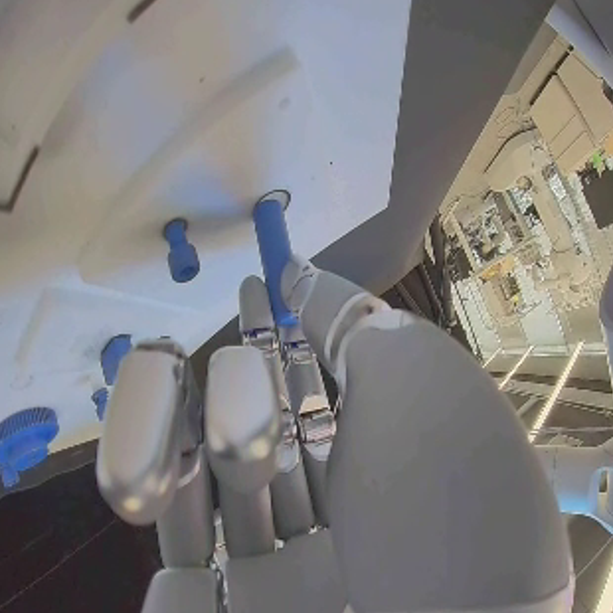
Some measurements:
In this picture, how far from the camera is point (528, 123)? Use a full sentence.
Point (528, 123) is at a depth of 1.513 metres.
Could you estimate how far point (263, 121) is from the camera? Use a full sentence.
The range from the camera to point (263, 121) is 0.101 metres.
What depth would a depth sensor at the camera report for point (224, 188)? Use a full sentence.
Point (224, 188) has a depth from the camera of 0.117 metres.
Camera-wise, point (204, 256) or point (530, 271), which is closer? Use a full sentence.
Of point (530, 271) and point (204, 256), the one nearer the lens is point (204, 256).
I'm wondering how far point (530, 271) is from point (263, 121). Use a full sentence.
The actual distance between point (263, 121) and point (530, 271) is close to 3.397 metres.
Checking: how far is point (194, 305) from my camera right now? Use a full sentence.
The distance between the lens and point (194, 305) is 0.182 metres.
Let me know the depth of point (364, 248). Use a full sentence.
The picture puts point (364, 248) at a depth of 0.300 metres.
